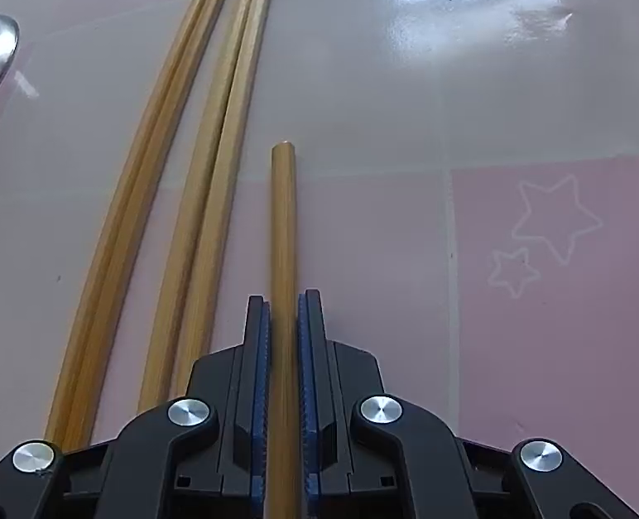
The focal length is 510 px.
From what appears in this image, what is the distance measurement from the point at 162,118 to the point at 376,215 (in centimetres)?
8.5

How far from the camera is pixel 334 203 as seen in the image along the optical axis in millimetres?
144

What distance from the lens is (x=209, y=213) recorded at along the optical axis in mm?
148

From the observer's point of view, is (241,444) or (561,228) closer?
(241,444)

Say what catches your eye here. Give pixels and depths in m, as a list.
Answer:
- pink table (610,60): 0.140 m

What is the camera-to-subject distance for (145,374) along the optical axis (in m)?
0.132

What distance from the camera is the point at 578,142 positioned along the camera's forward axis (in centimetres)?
13.3

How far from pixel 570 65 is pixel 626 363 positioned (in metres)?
0.096

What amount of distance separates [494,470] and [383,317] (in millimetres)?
57

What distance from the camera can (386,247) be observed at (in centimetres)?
13.5

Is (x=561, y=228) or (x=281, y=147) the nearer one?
(x=561, y=228)

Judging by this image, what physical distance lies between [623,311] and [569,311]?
15 mm

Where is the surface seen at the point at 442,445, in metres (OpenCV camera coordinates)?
(0.019, 0.030, 0.075)

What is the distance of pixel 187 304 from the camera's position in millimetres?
141

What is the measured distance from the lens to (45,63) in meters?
0.213

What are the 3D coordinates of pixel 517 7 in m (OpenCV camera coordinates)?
(0.073, -0.088, 0.157)

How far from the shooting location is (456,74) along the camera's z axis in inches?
5.99

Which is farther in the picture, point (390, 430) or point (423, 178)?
point (423, 178)
